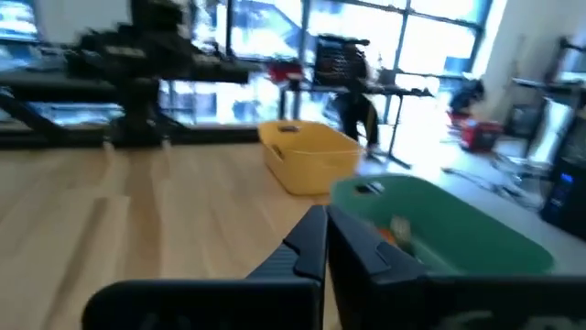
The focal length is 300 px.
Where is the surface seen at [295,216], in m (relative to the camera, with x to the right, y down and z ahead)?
(-0.004, 0.074, 0.434)

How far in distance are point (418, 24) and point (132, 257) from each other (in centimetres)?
483.7

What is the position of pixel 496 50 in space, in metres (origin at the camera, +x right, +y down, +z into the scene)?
(3.073, -1.782, 4.562)

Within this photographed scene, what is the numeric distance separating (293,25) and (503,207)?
2.893 metres

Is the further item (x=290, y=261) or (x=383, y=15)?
(x=383, y=15)

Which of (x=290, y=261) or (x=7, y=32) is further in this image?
(x=7, y=32)

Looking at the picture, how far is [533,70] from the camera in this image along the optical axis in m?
4.712

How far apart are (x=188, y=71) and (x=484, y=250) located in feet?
1.498

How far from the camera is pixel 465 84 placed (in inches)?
185.02

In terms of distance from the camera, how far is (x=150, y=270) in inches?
12.04

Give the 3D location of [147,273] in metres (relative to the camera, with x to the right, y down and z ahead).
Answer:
(-0.154, 0.110, 0.301)

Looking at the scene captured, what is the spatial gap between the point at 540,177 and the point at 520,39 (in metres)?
2.814

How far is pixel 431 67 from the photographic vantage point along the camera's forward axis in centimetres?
454.5

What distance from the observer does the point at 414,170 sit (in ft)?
10.094

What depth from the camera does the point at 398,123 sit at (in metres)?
3.319

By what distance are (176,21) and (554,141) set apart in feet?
12.343

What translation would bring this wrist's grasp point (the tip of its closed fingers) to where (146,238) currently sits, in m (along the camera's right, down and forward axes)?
(-0.192, 0.068, 0.243)

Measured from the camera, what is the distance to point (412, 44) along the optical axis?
431.1 cm

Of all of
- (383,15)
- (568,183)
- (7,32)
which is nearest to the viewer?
(568,183)

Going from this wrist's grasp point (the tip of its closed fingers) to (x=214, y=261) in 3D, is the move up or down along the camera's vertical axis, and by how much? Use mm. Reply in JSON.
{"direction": "down", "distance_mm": 87}

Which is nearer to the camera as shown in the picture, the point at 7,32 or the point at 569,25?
the point at 7,32

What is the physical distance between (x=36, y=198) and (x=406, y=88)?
9.589ft

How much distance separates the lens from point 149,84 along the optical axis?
580mm

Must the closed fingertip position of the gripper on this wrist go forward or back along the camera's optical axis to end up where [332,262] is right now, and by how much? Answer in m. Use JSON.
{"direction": "back", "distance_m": 0.020}

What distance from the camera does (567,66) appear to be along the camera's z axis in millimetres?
2884

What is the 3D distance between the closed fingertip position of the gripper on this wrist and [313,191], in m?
0.376

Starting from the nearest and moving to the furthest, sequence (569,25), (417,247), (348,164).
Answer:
(417,247)
(348,164)
(569,25)
